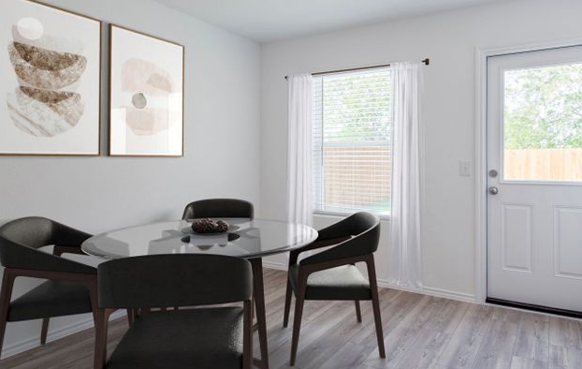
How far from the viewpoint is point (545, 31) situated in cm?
302

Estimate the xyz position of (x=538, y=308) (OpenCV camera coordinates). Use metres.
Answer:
(1.97, 0.98, 3.24)

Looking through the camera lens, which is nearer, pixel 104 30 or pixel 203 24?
pixel 104 30

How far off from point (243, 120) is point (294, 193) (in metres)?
0.95

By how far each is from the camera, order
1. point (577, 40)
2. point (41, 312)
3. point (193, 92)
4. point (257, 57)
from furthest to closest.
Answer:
point (257, 57)
point (193, 92)
point (577, 40)
point (41, 312)

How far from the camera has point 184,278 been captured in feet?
5.26

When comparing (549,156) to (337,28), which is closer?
(549,156)

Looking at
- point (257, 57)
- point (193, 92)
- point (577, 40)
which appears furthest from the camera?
point (257, 57)

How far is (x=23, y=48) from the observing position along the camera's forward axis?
2675 mm

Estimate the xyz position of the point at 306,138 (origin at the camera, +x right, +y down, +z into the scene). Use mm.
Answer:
(172, -494, 4339)

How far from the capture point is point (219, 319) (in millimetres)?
1950

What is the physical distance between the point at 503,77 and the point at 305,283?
2.36 metres

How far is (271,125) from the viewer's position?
4.63 metres

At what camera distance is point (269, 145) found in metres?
4.65

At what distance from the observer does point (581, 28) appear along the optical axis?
287 centimetres

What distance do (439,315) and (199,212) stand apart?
2063mm

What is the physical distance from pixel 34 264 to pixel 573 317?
355cm

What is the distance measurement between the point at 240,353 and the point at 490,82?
292cm

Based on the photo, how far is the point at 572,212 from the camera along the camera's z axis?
3060 mm

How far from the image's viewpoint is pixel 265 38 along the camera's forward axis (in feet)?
14.6

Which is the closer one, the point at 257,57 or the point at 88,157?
the point at 88,157

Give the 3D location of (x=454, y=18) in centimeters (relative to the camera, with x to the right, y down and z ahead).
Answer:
(142, -144, 341)

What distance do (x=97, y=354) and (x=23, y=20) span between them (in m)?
2.16
